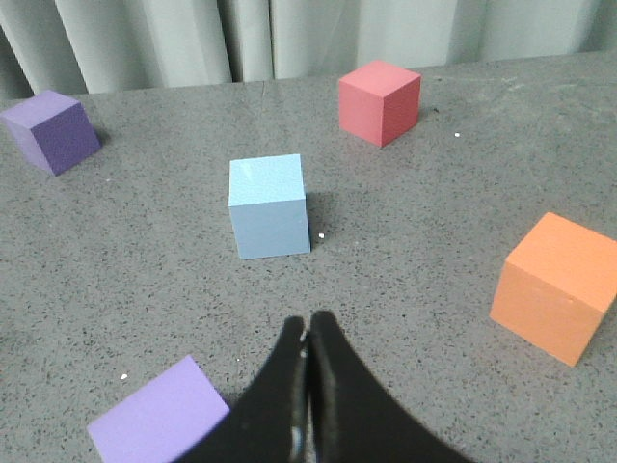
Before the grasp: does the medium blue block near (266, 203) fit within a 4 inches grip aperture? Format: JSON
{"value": true}
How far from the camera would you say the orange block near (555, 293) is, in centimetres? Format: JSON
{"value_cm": 28.5}
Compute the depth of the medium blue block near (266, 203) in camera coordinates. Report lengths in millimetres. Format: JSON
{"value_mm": 362}
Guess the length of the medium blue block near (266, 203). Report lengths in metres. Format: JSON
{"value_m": 0.084}
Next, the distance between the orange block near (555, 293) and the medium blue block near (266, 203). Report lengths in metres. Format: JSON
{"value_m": 0.203}
